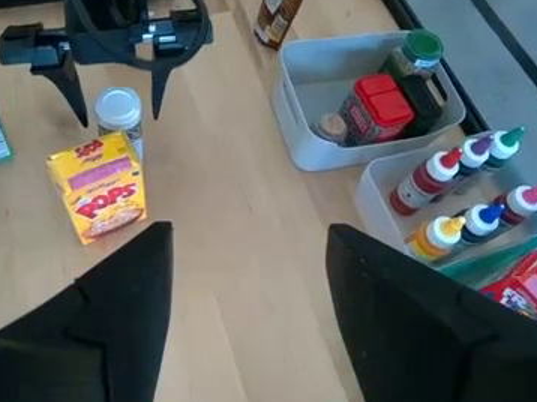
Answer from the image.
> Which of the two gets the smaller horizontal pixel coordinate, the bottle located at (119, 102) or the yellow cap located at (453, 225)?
The bottle
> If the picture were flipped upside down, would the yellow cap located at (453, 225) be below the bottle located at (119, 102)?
No
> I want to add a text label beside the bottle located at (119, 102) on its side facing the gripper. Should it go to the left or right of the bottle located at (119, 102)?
Right
